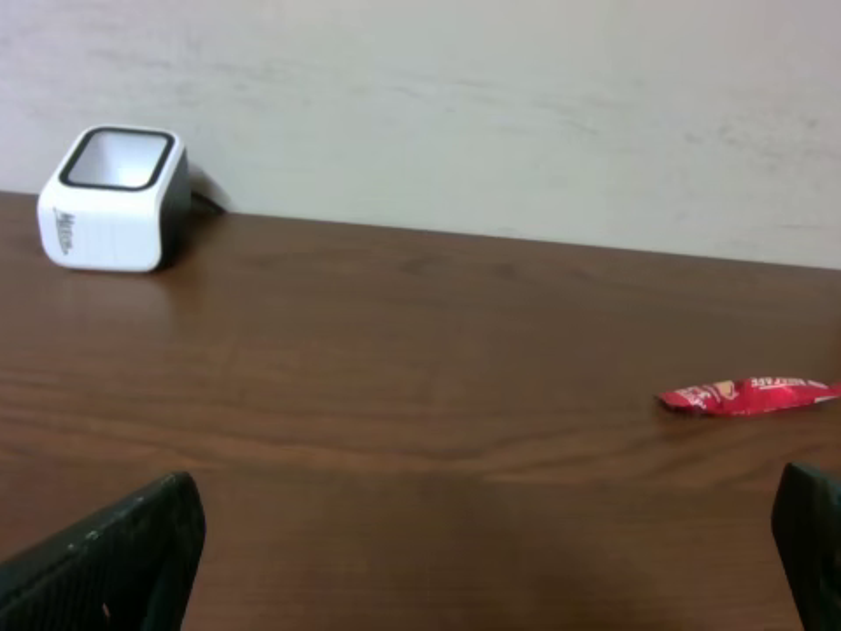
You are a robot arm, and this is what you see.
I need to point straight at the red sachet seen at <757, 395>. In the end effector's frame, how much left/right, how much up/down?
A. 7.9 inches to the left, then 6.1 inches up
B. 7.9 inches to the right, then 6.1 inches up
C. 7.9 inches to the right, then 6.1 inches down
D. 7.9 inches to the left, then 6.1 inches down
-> C. 7.9 inches to the right, then 6.1 inches down
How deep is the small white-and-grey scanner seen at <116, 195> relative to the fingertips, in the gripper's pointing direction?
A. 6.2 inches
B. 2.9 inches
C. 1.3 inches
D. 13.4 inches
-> D. 13.4 inches
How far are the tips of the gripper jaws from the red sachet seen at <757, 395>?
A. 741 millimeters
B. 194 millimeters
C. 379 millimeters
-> C. 379 millimeters
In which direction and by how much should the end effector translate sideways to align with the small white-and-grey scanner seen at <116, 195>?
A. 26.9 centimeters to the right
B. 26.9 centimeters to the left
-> B. 26.9 centimeters to the left
